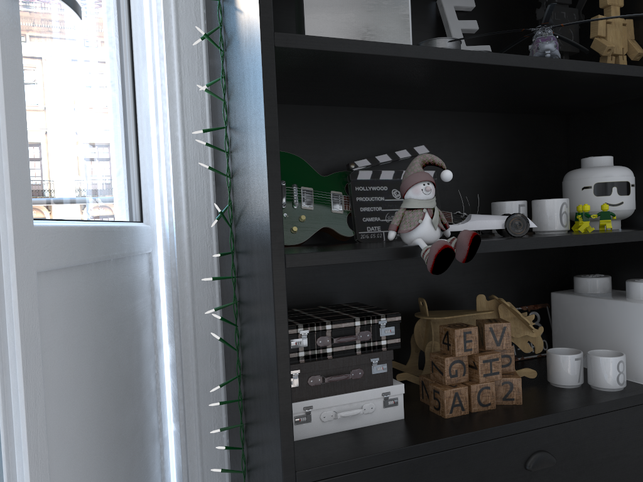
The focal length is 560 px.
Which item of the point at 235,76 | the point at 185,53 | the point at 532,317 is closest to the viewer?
the point at 235,76

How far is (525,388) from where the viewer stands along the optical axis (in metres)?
1.10

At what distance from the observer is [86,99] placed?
857 mm

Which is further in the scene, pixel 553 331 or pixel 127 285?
pixel 553 331

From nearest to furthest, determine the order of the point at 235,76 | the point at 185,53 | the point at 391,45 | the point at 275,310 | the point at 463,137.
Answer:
the point at 275,310
the point at 391,45
the point at 235,76
the point at 185,53
the point at 463,137

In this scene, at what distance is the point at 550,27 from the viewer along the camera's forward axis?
42.4 inches

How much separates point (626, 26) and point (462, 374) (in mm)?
829

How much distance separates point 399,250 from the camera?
0.83 metres

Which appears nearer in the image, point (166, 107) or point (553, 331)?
point (166, 107)

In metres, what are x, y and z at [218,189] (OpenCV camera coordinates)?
(-0.19, -0.10, 1.03)

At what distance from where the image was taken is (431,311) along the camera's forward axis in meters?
1.18

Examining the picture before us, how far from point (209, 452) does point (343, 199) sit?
56cm

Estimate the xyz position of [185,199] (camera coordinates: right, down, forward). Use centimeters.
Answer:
(-26, -9, 106)

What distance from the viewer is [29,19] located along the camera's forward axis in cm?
68

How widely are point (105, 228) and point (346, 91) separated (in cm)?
49

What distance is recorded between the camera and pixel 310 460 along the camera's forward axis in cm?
81

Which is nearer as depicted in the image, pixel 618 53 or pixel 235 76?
pixel 235 76

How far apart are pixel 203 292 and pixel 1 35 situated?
598 mm

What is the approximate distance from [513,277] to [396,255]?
0.62 metres

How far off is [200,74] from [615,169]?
85cm

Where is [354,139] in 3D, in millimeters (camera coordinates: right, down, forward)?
(69, -223, 1170)

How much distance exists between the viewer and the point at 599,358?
3.47 ft

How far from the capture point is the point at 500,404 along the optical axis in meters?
1.01
